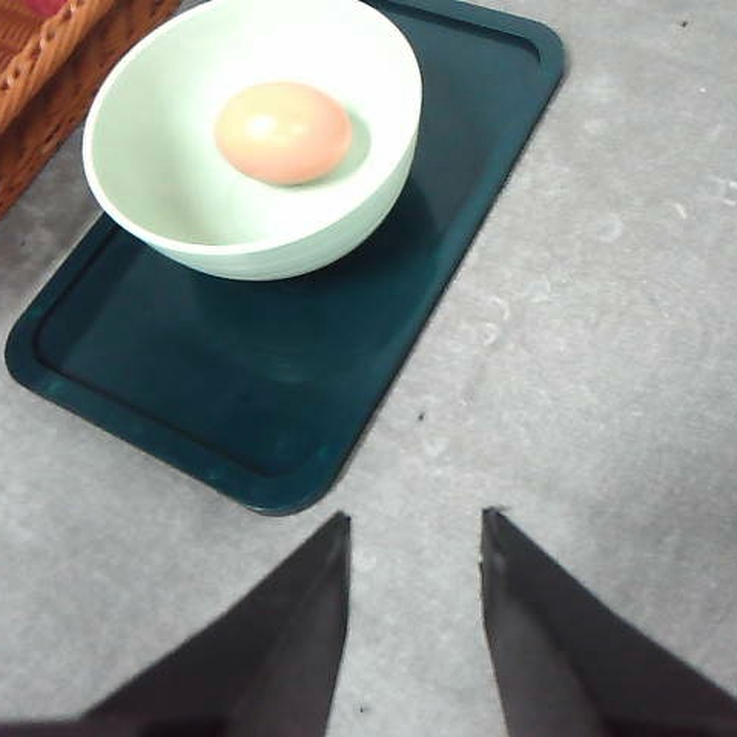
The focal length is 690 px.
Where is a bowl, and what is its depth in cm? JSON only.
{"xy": [160, 177], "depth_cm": 29.4}
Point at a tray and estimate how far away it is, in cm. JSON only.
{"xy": [252, 384], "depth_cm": 28.7}
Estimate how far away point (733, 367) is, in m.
0.27
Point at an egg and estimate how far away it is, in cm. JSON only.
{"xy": [283, 131], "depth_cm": 28.8}
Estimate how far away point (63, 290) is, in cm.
31.5
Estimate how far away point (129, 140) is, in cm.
28.0
